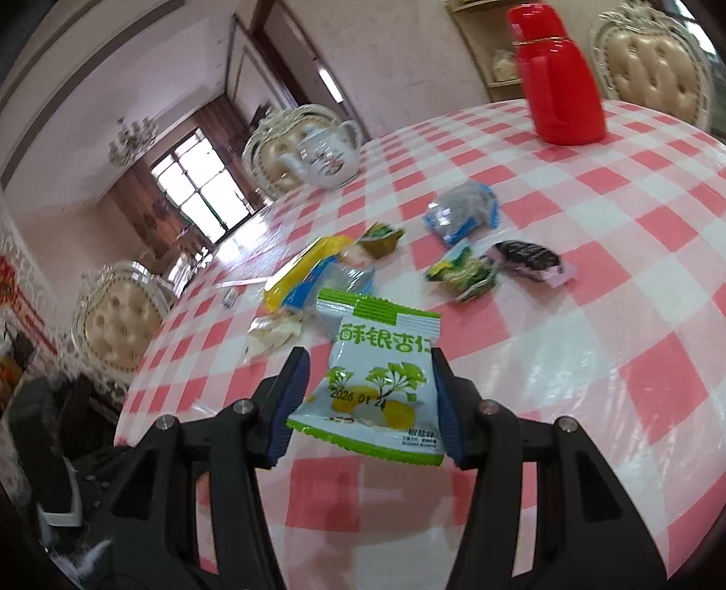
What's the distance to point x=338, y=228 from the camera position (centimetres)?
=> 43.4 cm
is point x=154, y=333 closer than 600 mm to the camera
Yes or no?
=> no
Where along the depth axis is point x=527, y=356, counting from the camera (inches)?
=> 5.9 in
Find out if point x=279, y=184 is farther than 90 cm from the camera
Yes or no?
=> yes
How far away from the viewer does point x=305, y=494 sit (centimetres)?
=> 14.4 cm
